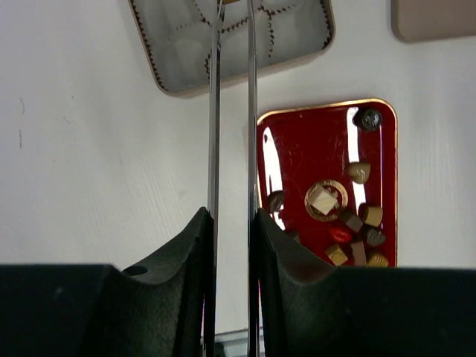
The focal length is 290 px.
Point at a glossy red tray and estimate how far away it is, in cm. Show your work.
Position in the image: (308, 145)
Endpoints: (258, 182), (396, 182)
Size in pixels = 396 - 258 = 138 px
Physical size ≈ 16.8 cm
Depth = focal length * physical size / size in pixels = 290 * 16.8 / 138 = 35.3 cm
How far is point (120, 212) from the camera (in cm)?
38.1
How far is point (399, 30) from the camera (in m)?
0.329
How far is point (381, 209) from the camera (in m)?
0.359
